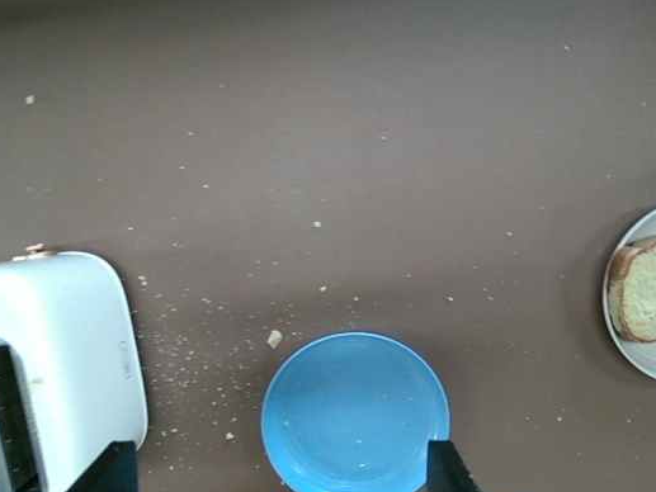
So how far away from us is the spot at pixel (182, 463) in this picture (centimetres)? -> 53.8 centimetres
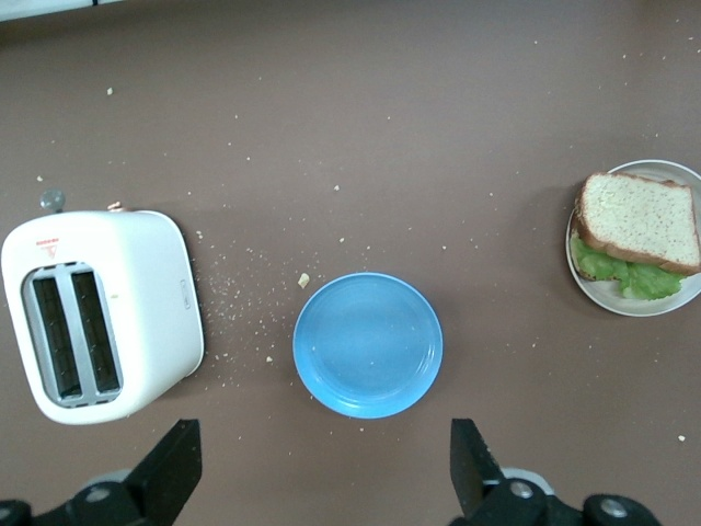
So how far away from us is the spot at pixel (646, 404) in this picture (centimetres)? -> 57.9 centimetres
